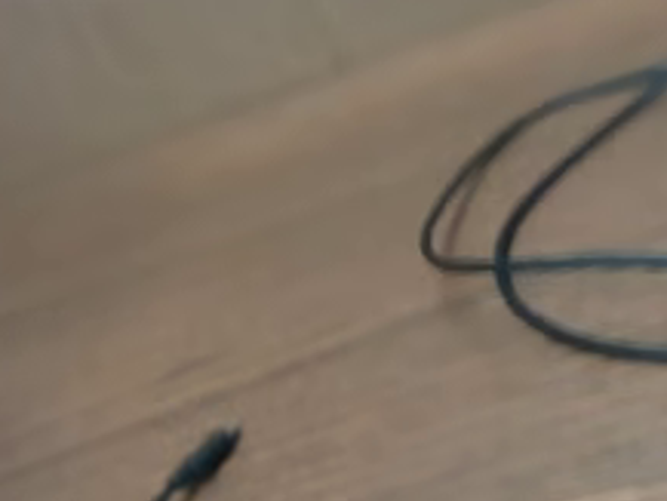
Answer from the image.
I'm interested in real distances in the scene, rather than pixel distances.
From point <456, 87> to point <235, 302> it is 17 centimetres.
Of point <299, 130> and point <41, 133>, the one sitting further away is point <41, 133>.
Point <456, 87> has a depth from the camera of 54 centimetres.
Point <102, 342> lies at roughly 50 centimetres from the camera.
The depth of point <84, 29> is 65 centimetres.
